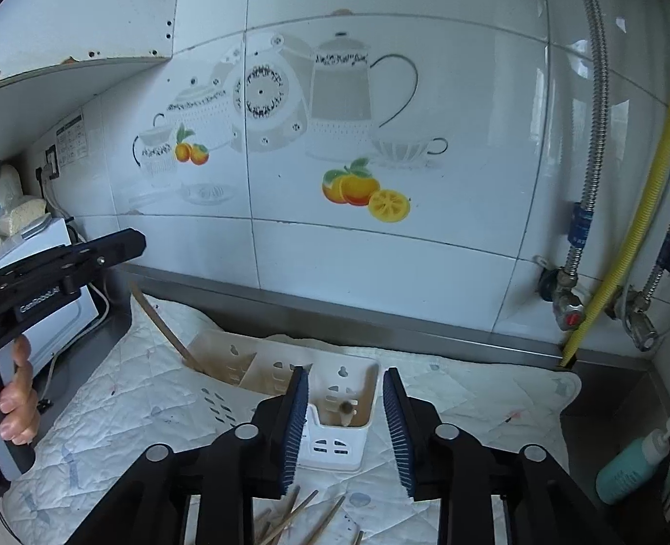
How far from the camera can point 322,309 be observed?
0.399m

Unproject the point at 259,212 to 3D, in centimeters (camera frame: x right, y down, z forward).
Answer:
(-9.6, -7.8, 37.3)

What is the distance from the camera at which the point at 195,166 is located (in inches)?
14.44

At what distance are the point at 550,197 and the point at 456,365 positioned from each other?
0.763ft

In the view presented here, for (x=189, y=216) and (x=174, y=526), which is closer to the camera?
(x=174, y=526)

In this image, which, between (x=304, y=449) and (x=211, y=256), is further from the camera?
(x=211, y=256)

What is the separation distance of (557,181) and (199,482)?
359 millimetres

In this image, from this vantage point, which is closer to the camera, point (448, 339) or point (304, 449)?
point (304, 449)

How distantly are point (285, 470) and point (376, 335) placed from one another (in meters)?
0.322

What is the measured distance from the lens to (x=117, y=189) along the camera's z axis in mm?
434

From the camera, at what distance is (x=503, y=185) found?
268mm

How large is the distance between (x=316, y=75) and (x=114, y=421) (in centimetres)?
53.2

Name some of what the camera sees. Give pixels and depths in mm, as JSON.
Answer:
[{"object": "utensil caddy", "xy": [280, 374], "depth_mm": 309}, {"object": "quilted mat", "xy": [158, 408], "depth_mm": 353}]

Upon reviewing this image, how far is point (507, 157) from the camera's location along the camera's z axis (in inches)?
9.96

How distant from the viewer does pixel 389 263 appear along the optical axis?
0.353 metres

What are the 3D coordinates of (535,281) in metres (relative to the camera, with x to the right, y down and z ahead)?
(0.237, 0.006, 0.300)

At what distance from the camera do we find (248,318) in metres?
0.437

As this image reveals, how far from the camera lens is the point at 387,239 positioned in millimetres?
339
